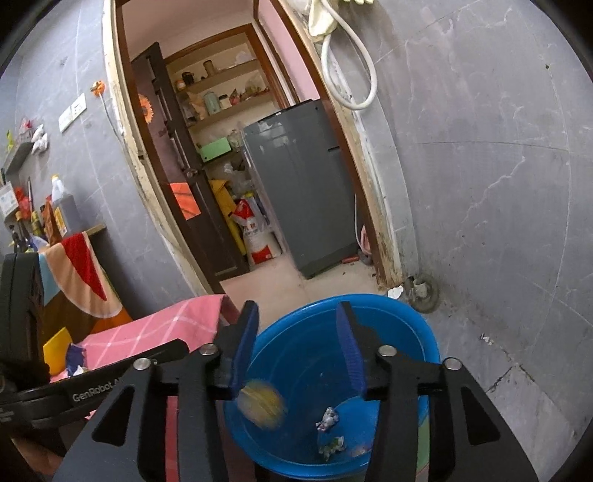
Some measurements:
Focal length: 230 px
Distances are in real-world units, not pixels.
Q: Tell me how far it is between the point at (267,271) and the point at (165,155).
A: About 1091 mm.
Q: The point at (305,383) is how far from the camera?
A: 372 mm from the camera.
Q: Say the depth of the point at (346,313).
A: Close to 105 mm.
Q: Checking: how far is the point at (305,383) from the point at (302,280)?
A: Somewhere around 901 mm.
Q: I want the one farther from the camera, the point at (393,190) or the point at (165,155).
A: The point at (165,155), I'd say.
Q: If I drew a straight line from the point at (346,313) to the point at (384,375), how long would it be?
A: Roughly 41 mm.
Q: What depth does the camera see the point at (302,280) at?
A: I'd say 1270 mm.
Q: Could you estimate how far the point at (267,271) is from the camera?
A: The camera is 1535 mm from the point at (267,271).
